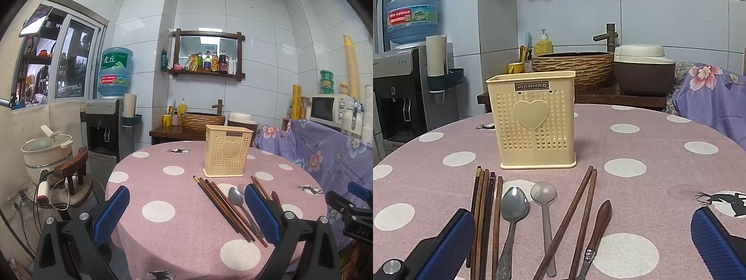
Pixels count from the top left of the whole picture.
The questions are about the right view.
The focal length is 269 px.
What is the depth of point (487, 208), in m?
0.335
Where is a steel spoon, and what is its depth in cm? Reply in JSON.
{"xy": [512, 222], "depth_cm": 30.7}
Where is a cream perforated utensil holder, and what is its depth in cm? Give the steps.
Position in the image: (534, 124)
Opposite edges: (494, 120), (573, 119)
Size in pixels = sqrt((573 - 494)**2 + (120 - 119)**2) = 79 px
Real size ~ 13.1 cm
Distance from the camera = focal length * real size / size in pixels = 269 * 13.1 / 79 = 44.6 cm
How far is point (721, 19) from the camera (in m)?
1.201
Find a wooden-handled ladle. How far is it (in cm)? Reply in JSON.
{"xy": [582, 271], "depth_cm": 23.5}
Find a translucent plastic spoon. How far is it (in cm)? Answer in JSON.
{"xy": [544, 209], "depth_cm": 33.9}
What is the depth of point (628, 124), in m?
0.669
